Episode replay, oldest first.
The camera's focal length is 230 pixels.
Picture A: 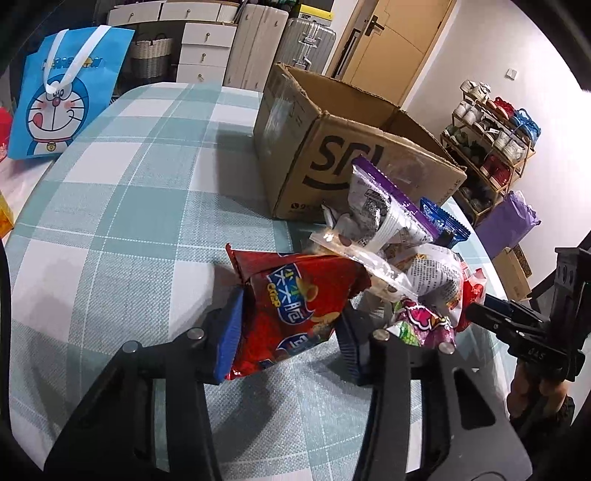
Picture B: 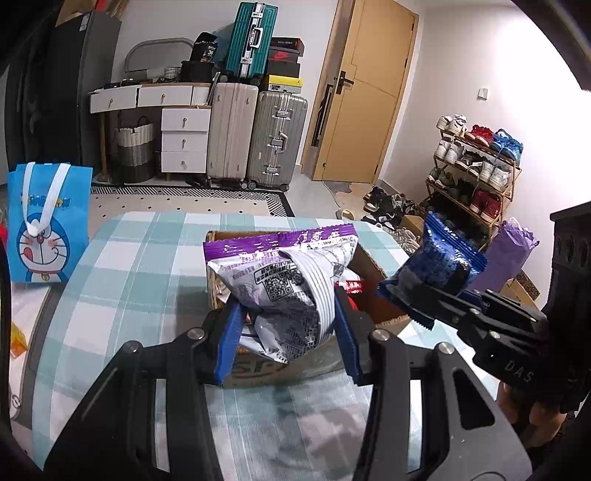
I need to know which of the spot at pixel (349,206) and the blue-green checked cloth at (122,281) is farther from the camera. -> The farther one is the spot at pixel (349,206).
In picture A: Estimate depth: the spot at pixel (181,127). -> 12.8 inches or so.
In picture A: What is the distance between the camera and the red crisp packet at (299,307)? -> Maybe 4.0 inches.
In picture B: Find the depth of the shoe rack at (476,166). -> Looks like 59.9 inches.
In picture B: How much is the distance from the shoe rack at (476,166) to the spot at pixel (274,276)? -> ~92.6 inches
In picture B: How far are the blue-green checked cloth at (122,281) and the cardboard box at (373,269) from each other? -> 18.1 inches or so.
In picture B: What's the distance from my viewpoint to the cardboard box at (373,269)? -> 13.5 inches from the camera.
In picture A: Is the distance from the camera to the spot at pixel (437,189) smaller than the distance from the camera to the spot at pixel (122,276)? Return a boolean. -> False
